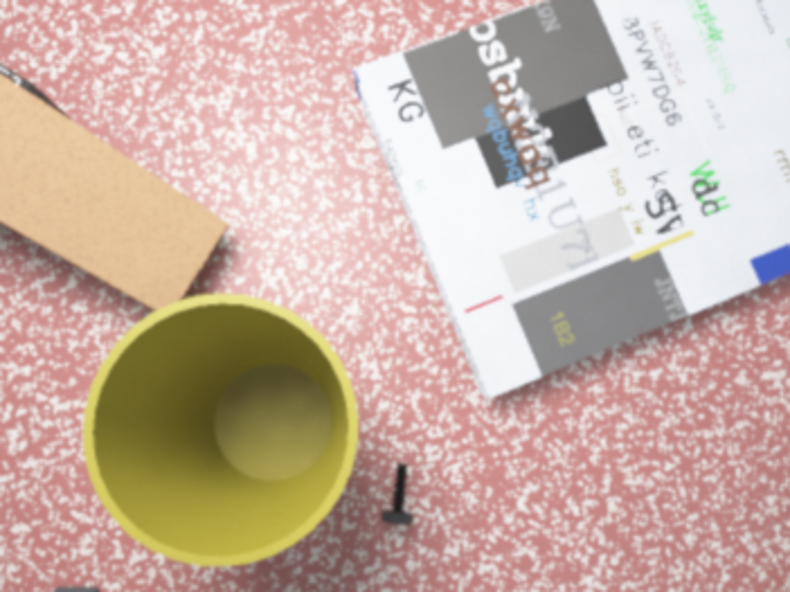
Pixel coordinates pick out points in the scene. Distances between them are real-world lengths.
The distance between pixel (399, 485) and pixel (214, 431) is 9 centimeters.
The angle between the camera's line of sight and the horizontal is 81 deg.
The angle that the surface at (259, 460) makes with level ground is 0 deg.
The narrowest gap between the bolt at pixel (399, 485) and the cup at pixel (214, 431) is 3 centimeters.
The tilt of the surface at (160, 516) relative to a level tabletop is 83 deg.
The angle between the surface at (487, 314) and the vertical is 90 deg.
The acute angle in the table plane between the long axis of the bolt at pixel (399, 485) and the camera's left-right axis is 84 deg.
